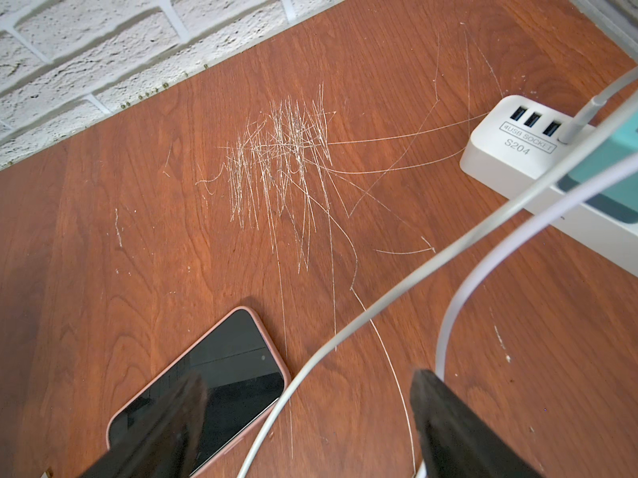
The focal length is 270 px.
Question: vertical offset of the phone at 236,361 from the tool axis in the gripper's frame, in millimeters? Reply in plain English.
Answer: The up/down move of the end effector in its own frame that lines it up with the phone at 236,361 is 91 millimeters down.

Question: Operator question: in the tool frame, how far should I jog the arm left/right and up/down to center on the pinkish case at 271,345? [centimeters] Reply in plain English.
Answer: Aligning the claw with the pinkish case at 271,345 in the end effector's frame takes 3.1 centimeters left and 7.8 centimeters down.

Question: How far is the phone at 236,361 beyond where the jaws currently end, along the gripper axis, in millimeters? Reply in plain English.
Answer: Projected onto the approach axis, the distance from the fingertips to the phone at 236,361 comes to 86 millimeters.

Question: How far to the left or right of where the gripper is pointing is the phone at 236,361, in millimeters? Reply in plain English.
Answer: The left/right gap between the gripper fingers and the phone at 236,361 measures 59 millimeters left.

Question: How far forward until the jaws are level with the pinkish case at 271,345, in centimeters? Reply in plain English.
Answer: The along-axis distance from the fingertips to the pinkish case at 271,345 works out to 8.8 centimeters.

